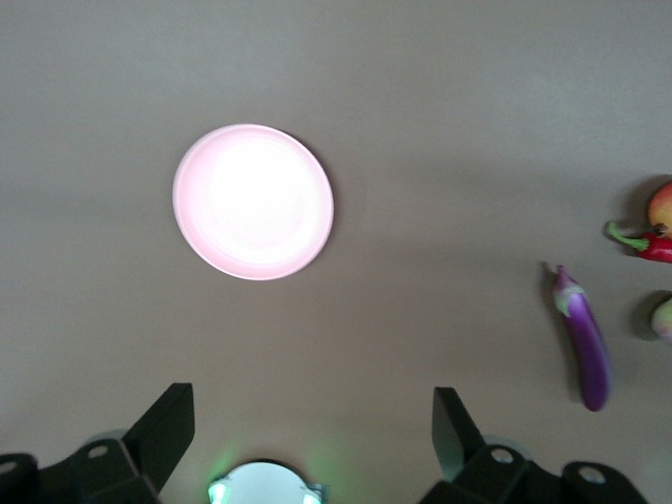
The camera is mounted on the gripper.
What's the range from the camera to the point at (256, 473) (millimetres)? 664 millimetres.
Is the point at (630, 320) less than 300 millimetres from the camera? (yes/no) No.
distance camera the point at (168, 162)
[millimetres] 517 millimetres.
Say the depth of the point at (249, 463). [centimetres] 68.4 centimetres.
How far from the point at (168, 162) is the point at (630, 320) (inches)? 26.7 inches.
